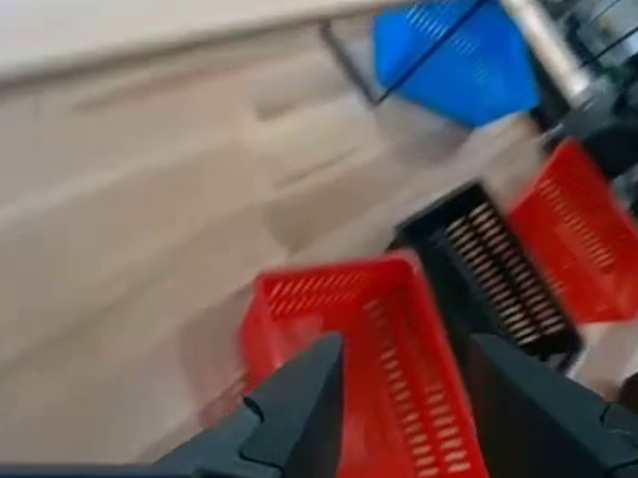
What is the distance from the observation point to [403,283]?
0.342 m

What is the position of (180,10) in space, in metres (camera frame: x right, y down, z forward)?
(-0.049, -0.081, 0.201)

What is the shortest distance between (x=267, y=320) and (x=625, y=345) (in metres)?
0.418

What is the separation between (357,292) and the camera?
1.140 ft

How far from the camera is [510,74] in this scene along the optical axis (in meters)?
0.523

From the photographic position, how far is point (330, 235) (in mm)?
384

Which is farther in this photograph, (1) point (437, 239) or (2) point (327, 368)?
(1) point (437, 239)

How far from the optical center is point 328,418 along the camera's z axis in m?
0.081

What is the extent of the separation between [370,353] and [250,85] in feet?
0.692

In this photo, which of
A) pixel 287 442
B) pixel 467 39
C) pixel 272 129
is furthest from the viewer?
pixel 467 39

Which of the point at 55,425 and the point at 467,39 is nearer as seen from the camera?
the point at 55,425

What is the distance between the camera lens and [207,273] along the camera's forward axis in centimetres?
32.7

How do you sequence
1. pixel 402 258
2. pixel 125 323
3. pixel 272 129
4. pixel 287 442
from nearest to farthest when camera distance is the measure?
pixel 287 442 → pixel 125 323 → pixel 402 258 → pixel 272 129

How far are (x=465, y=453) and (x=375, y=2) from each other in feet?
0.834

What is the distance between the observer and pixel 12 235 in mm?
284

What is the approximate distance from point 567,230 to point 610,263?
0.056 metres

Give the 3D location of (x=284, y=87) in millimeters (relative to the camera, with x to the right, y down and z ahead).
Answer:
(-25, -115, 420)

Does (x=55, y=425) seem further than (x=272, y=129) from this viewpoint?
No

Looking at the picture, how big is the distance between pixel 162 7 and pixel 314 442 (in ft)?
0.575

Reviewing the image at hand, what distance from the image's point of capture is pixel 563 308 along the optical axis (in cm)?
40.1

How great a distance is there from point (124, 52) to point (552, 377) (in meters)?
0.165

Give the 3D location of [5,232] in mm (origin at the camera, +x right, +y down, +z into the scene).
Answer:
(-156, -3, 283)

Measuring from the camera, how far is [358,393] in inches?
13.49
